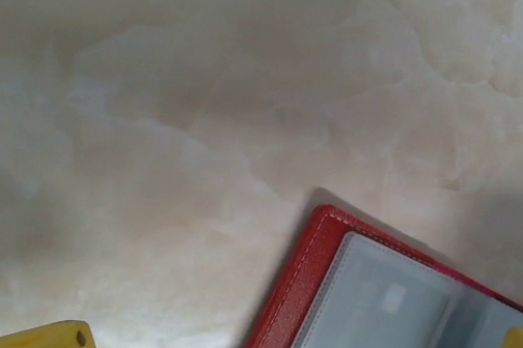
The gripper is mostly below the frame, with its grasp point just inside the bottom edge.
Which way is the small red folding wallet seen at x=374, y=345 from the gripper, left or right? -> right
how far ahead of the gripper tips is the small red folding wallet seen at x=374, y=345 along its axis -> approximately 52 millimeters
